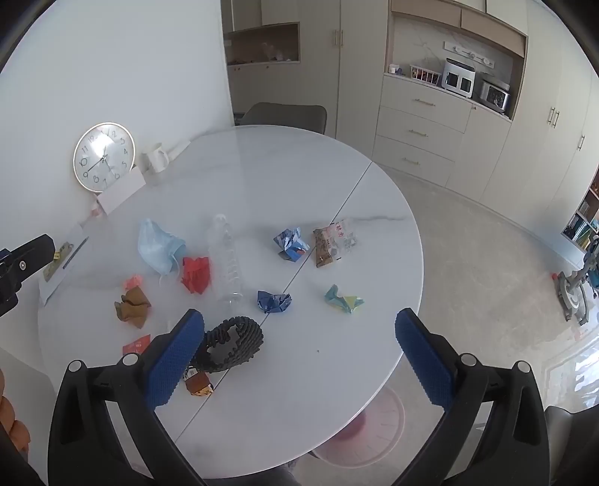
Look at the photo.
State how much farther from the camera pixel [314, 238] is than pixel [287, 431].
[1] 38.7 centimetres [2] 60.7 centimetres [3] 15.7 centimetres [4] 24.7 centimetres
[4] 24.7 centimetres
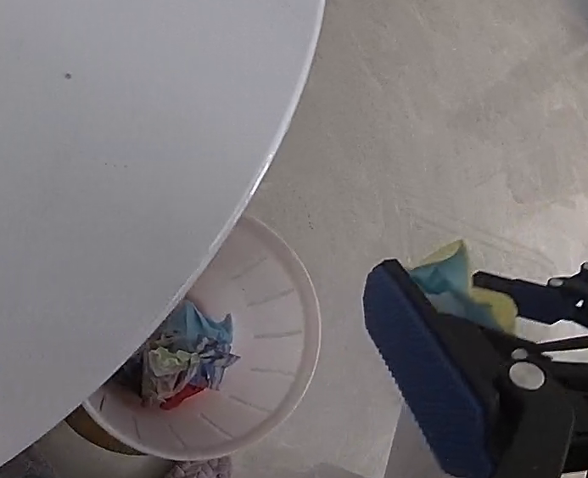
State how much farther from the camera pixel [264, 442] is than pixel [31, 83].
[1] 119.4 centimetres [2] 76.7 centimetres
[2] 76.7 centimetres
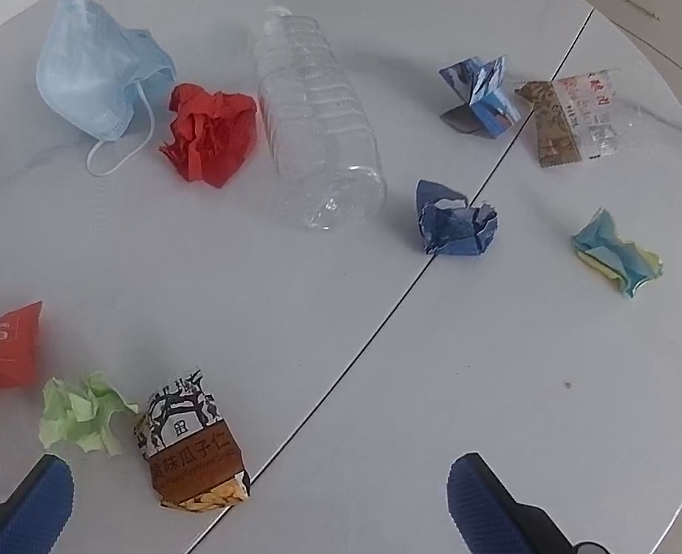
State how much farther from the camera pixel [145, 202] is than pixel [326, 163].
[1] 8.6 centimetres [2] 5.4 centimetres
[2] 5.4 centimetres
